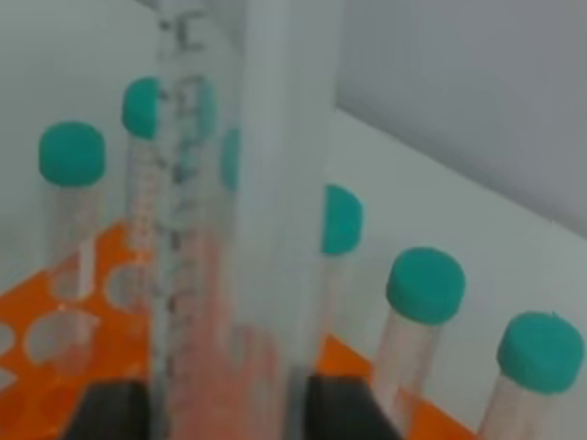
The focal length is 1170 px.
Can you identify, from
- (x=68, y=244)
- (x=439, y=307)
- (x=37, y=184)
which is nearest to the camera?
(x=439, y=307)

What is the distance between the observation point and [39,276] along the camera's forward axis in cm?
41.8

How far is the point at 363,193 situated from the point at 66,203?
19.9 centimetres

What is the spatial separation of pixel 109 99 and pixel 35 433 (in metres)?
0.228

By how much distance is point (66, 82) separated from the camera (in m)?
0.576

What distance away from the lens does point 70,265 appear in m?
0.404

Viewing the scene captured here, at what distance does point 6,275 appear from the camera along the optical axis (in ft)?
1.550

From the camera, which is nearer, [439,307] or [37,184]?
[439,307]

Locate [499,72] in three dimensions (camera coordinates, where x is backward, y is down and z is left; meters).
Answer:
(-0.536, -0.066, -0.092)

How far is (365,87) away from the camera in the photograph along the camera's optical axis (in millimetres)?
590

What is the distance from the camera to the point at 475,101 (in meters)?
0.552

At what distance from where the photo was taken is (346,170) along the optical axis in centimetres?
55.9

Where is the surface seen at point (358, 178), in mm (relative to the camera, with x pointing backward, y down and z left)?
(-556, -20, -30)

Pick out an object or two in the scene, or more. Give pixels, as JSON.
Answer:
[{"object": "tube", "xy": [230, 182]}]

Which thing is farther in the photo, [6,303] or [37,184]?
[37,184]

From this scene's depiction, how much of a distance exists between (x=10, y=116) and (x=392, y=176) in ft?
0.602

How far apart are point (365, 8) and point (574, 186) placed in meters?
0.127

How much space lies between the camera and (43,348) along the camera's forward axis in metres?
0.407
